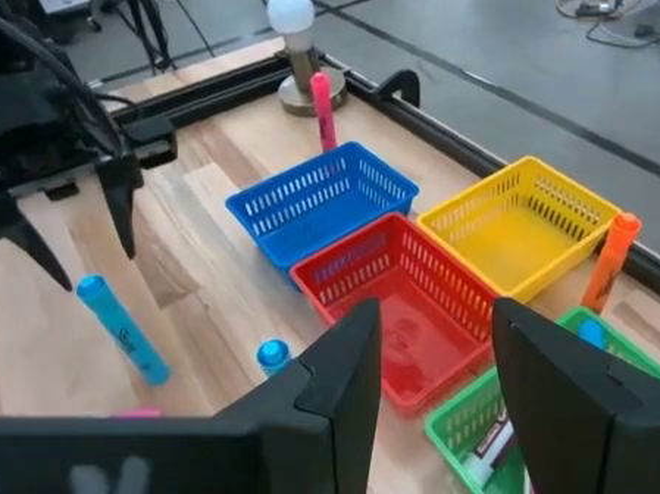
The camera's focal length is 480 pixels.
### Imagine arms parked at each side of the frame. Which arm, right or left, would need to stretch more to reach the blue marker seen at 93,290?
right

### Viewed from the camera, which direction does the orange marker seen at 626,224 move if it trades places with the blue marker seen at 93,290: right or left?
left

